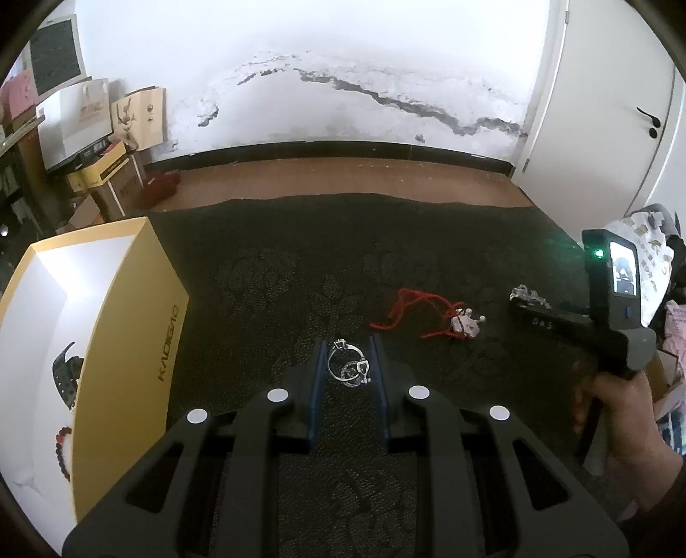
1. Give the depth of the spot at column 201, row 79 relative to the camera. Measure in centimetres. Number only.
93.5
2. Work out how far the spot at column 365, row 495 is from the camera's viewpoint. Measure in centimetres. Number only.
14.7
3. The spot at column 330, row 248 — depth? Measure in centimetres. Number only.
30.6
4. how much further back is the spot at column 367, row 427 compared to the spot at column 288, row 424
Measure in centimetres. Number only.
11.4
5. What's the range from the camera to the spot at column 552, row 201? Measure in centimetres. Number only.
118.7
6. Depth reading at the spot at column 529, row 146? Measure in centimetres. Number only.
127.7
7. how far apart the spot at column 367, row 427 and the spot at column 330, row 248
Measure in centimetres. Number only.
19.9
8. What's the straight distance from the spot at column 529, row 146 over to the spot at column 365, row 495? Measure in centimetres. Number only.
197.3
